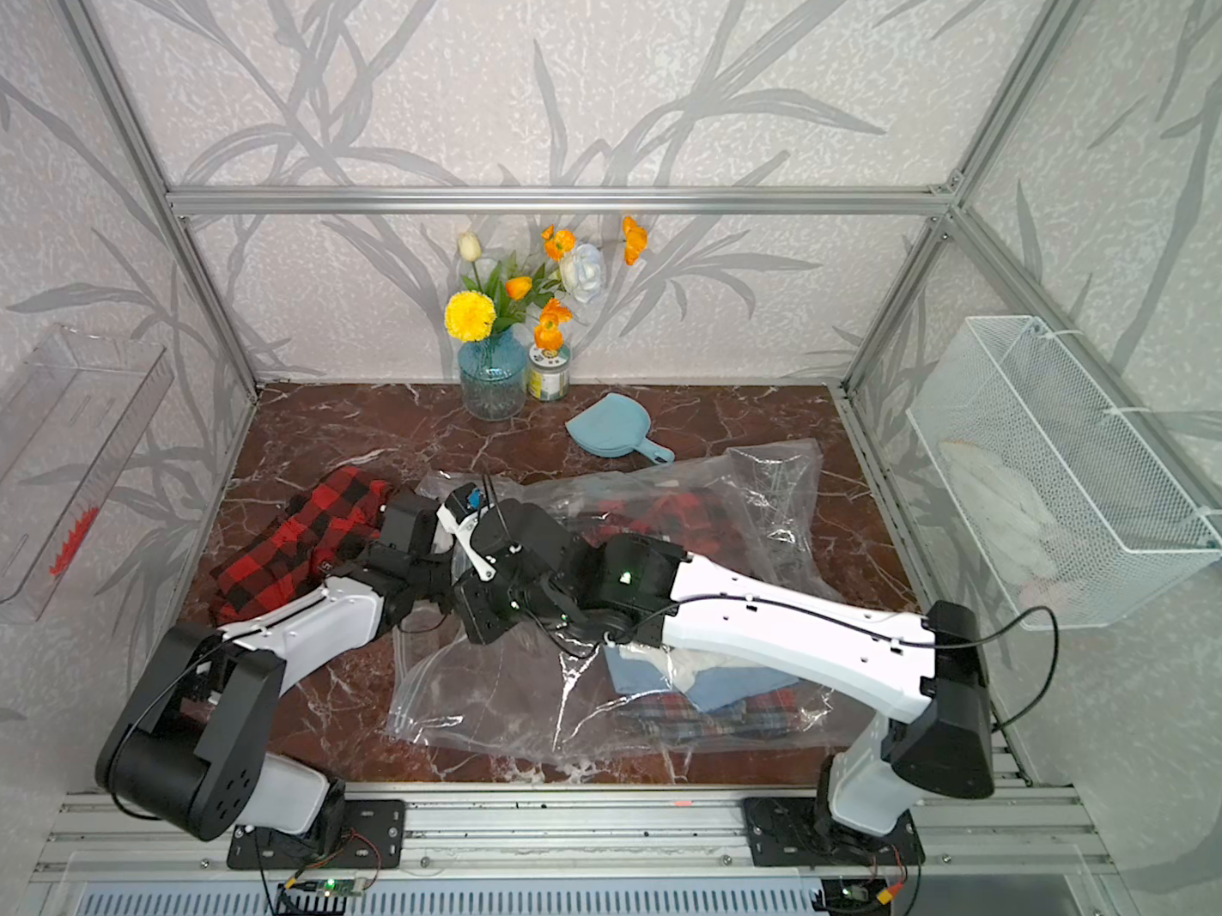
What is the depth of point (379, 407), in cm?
120.9
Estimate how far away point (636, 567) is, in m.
0.503
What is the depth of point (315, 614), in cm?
56.5
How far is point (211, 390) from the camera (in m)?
1.147
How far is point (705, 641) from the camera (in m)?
0.483
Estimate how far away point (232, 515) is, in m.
1.039
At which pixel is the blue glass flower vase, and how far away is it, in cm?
(495, 389), 111.4 cm
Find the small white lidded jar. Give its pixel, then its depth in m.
(549, 382), 1.177 m
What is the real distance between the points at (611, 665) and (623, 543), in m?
0.391
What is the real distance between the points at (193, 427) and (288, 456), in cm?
16.1
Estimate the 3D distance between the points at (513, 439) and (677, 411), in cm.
31.8
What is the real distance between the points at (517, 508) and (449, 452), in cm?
61.7
